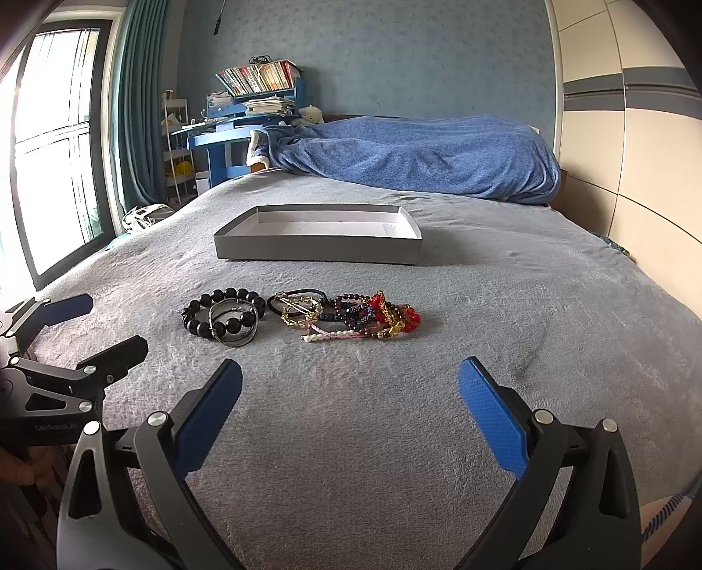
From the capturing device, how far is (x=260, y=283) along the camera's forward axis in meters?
0.311

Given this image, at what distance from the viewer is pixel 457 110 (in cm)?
146.5

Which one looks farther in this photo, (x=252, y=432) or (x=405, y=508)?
(x=252, y=432)

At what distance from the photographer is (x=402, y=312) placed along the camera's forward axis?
0.814 feet

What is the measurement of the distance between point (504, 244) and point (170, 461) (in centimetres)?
55.5

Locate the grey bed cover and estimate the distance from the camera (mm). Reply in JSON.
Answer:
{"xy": [351, 438], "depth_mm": 144}

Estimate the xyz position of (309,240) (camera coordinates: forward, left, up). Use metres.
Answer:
(0.345, 0.049, 0.061)

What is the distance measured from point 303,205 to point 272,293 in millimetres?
276

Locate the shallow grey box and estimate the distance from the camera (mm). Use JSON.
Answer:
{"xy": [318, 250], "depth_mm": 352}

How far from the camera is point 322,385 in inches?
7.15

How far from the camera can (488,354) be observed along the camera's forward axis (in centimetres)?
20.5

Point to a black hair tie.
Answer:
(298,298)

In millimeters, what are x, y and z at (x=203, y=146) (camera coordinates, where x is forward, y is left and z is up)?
(1534, 1025, 1008)

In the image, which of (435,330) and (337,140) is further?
(337,140)

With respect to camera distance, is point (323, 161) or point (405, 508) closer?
point (405, 508)

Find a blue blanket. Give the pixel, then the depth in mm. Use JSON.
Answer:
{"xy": [417, 162], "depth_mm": 985}

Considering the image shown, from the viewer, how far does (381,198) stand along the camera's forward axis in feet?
2.370

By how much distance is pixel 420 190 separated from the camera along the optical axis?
100.3 centimetres

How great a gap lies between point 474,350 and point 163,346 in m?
0.282

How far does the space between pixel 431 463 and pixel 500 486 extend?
47mm

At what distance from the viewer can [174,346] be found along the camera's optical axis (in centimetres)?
20.7
